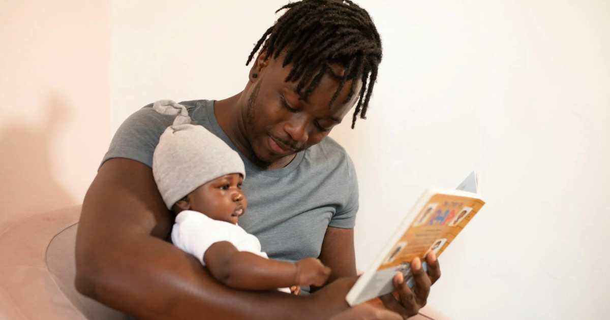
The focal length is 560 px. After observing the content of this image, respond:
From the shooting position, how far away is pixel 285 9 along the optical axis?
204 cm

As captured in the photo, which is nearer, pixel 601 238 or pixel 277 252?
pixel 277 252

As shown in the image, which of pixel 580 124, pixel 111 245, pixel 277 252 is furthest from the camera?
pixel 580 124

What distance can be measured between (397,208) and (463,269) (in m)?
0.34

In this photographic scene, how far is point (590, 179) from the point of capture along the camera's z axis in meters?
1.99

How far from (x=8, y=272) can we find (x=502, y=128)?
163cm

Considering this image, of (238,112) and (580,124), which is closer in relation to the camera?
(238,112)

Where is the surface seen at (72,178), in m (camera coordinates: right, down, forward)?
(-0.76, 0.06, 1.83)

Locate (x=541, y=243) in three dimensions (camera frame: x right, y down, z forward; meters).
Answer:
(0.87, 0.31, 2.04)

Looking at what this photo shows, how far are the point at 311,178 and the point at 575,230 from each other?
107 centimetres

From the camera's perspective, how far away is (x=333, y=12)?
1.35m

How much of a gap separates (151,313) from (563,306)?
64.9 inches

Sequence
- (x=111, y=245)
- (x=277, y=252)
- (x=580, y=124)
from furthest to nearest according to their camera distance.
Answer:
(x=580, y=124) → (x=277, y=252) → (x=111, y=245)

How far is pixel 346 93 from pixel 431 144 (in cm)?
89

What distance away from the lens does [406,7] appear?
205 centimetres

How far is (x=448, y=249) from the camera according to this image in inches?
84.4

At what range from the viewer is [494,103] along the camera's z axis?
202 cm

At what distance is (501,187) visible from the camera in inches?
80.6

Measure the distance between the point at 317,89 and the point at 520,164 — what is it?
1082 mm

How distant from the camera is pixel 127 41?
2016mm

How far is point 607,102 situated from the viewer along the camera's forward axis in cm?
195

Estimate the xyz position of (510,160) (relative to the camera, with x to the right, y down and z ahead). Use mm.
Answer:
(749, 1, 2033)
